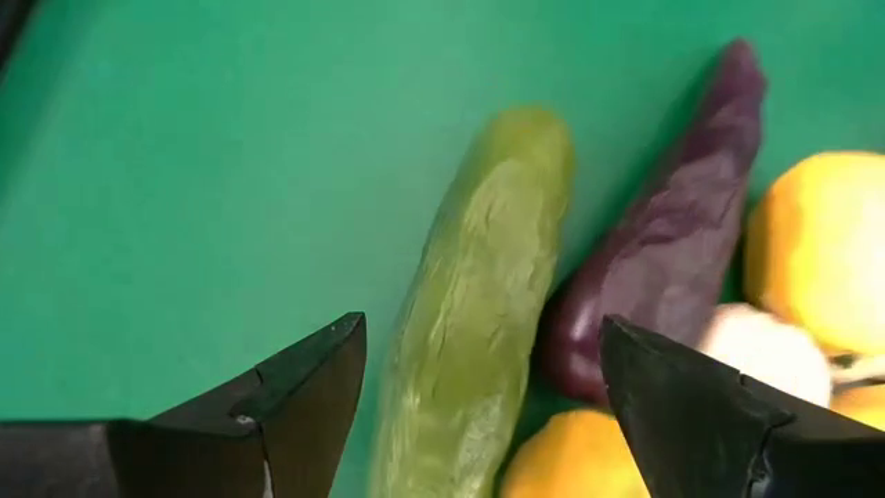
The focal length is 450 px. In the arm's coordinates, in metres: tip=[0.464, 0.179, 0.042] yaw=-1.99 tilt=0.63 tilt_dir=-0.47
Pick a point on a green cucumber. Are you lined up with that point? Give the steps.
Green cucumber: pixel (472, 320)
Going straight down, the gripper lands at: (481, 336)
Error right in the image ≈ -0.003 m
Error up in the image ≈ 0.004 m
Image right, in the arm's axes = (cos(yaw), sin(yaw)) = (cos(-1.99), sin(-1.99)) = (-0.407, -0.913)
Image up, in the arm's axes = (-sin(yaw), cos(yaw)) = (0.913, -0.407)
Move = error right * image right + error up * image up = -0.003 * (-0.407, -0.913) + 0.004 * (0.913, -0.407) = (0.005, 0.001) m
New position = tip + move = (0.464, 0.179) + (0.005, 0.001) = (0.469, 0.180) m
Distance to move = sqrt(0.005^2 + 0.001^2) = 0.005 m
Lined up (within 0.02 m)? 0.005 < 0.02, so yes
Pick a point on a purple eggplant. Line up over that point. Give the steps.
Purple eggplant: pixel (664, 249)
Going straight down, the gripper lands at: (481, 336)
Error right in the image ≈ 0.058 m
Error up in the image ≈ 0.027 m
Image right, in the arm's axes = (cos(yaw), sin(yaw)) = (cos(-1.99), sin(-1.99)) = (-0.407, -0.913)
Image up, in the arm's axes = (-sin(yaw), cos(yaw)) = (0.913, -0.407)
Move = error right * image right + error up * image up = 0.058 * (-0.407, -0.913) + 0.027 * (0.913, -0.407) = (0.001, -0.064) m
New position = tip + move = (0.464, 0.179) + (0.001, -0.064) = (0.465, 0.115) m
Distance to move = sqrt(0.001^2 + (-0.064)^2) = 0.064 m
Lined up before the move (within 0.02 m)? 0.064 >= 0.02, so no
